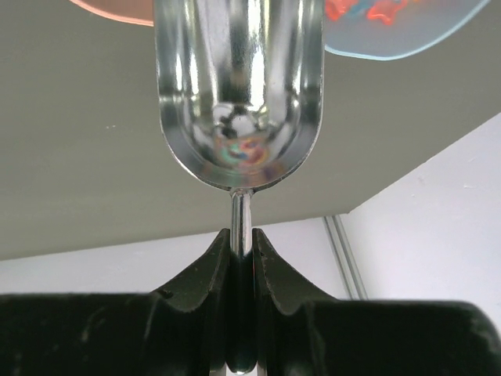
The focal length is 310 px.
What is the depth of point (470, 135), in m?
0.433
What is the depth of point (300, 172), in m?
0.426
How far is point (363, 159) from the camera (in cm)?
43.3
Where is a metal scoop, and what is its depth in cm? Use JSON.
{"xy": [240, 62], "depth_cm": 10.2}
